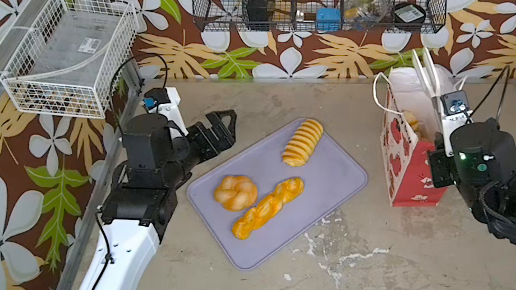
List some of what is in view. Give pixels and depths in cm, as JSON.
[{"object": "round braided bun", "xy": [234, 193], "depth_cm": 95.9}, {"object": "ridged yellow bread loaf", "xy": [298, 147], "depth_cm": 103.2}, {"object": "long twisted bread", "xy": [286, 189], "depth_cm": 97.6}, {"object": "red white paper bag", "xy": [408, 129], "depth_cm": 79.5}, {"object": "clear glass bowl", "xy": [367, 7], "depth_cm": 97.8}, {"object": "black box in basket", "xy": [259, 1], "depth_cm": 102.8}]
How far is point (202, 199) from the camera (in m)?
0.975
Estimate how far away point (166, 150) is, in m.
0.595
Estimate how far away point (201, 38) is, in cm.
116.3
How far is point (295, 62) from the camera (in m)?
1.233
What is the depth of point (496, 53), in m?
1.214
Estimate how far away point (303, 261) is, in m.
0.893
